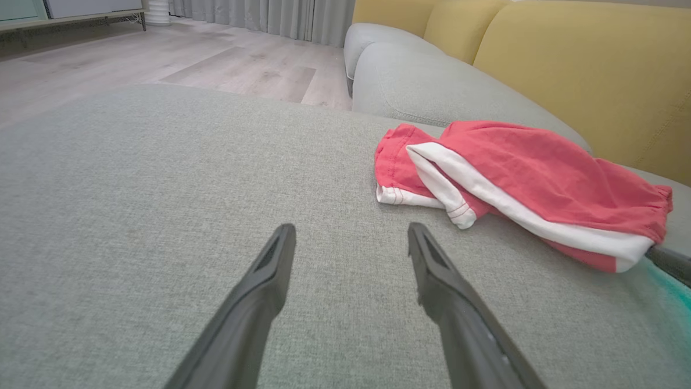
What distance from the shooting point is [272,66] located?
82.45 inches

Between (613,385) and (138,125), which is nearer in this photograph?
(613,385)

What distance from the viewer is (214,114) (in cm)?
32.7

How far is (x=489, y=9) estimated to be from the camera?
1475 mm

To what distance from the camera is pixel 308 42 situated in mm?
3250

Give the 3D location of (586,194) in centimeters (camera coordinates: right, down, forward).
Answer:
(21.1, 0.0, 24.0)

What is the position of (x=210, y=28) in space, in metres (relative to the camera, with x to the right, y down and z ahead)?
(-1.362, -1.676, 2.917)

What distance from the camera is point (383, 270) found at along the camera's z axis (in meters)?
0.178

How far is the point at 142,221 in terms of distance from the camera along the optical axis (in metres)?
0.180

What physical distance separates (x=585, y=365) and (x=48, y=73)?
2.070 m

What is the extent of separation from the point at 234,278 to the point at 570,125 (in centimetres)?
100.6

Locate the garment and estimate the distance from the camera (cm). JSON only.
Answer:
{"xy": [536, 167], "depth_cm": 24.0}

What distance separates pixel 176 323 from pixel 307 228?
0.301 feet

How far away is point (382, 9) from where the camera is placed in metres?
2.500

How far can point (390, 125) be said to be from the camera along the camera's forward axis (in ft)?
1.292

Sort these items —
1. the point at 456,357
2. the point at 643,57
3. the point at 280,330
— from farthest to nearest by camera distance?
the point at 643,57 > the point at 280,330 > the point at 456,357

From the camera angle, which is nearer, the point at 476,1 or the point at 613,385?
the point at 613,385

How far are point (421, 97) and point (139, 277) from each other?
0.655 meters
